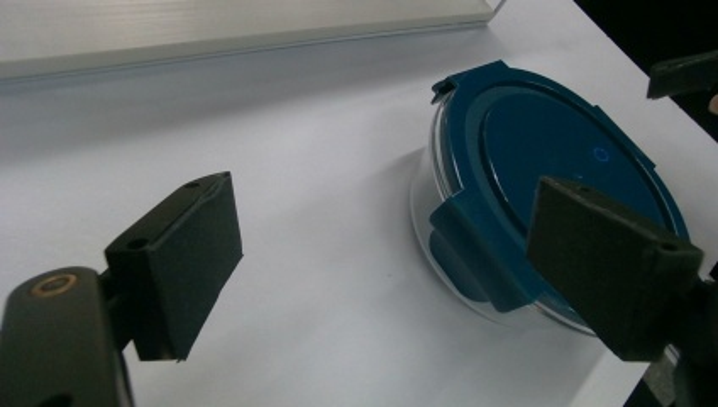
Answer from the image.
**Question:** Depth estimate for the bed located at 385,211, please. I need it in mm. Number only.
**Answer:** can't see any bed

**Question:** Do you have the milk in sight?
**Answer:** no

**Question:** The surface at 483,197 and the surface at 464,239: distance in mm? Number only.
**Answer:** 20

